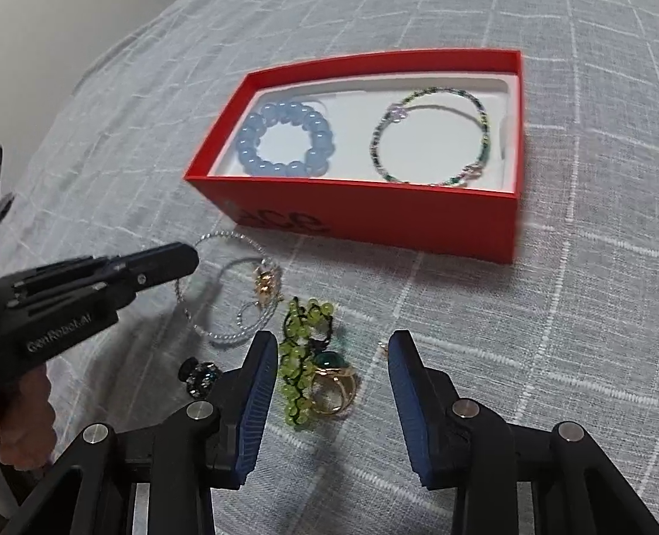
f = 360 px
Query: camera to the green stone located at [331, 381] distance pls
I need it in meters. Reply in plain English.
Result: From the viewpoint of this photo, the green stone located at [331, 381] is 0.163 meters away.
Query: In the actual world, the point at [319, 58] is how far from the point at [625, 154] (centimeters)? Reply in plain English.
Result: The point at [625, 154] lies at a distance from the point at [319, 58] of about 26.9 centimeters.
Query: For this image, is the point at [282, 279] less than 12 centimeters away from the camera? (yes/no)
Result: no
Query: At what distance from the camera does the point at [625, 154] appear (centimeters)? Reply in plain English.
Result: The estimated depth of the point at [625, 154] from the camera is 15.0 centimeters.
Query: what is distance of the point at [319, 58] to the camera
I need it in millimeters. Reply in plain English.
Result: In camera coordinates, the point at [319, 58] has a depth of 296 millimeters.
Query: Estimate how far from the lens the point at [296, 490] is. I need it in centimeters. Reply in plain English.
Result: The distance from the camera to the point at [296, 490] is 15.2 centimeters.
